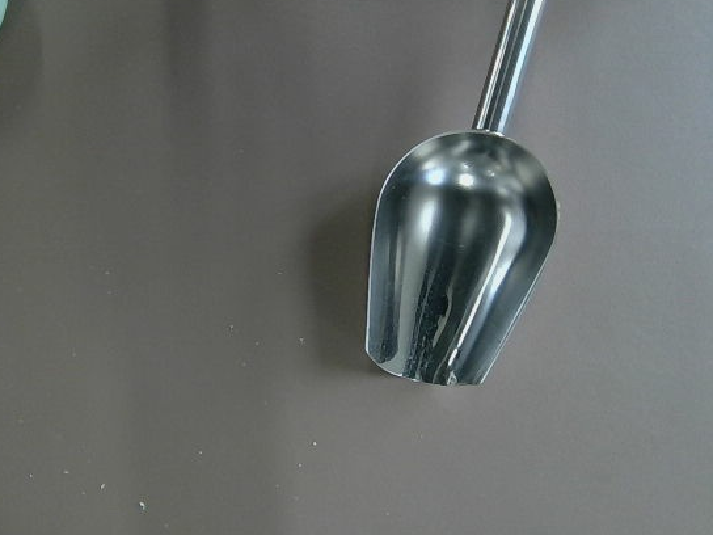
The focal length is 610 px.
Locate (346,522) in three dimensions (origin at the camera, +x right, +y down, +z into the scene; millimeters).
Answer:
(-6, 156, 367)

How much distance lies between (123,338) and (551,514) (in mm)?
282

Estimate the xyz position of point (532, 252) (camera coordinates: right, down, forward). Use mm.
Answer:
(97, -8, 338)

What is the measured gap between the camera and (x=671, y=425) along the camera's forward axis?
1.208ft

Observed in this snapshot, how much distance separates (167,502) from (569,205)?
12.02 inches

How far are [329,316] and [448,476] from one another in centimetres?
12.2

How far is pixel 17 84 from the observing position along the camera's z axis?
368mm

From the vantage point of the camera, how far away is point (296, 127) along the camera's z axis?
0.369 metres

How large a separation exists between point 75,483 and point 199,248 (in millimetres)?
165

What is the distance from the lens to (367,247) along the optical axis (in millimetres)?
369

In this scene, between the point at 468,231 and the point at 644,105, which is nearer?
the point at 468,231

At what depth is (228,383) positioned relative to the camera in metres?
0.368

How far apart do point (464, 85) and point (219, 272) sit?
0.186 metres

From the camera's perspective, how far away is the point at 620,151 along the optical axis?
0.369m

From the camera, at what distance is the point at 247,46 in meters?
0.369

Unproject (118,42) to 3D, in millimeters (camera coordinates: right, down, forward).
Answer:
(-145, -137, 369)

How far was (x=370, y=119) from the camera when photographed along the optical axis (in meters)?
0.369

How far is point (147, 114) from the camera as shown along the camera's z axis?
1.209ft

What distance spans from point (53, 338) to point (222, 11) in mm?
226
